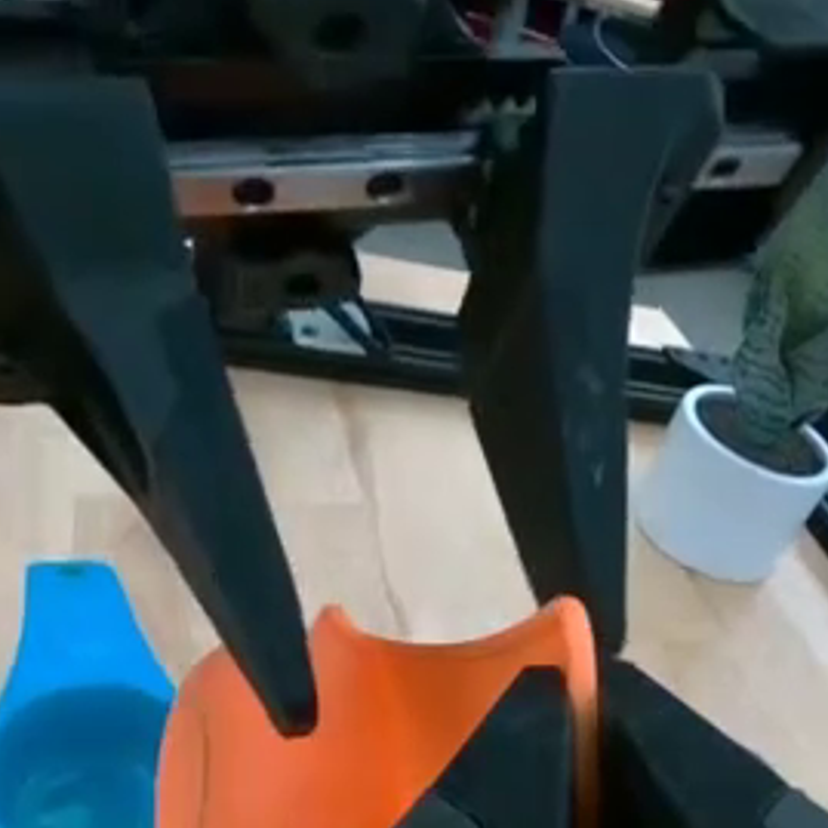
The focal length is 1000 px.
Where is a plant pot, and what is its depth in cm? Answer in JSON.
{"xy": [718, 509], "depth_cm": 53.4}
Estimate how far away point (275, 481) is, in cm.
50.5
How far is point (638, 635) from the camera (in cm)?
50.1
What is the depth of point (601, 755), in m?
0.09
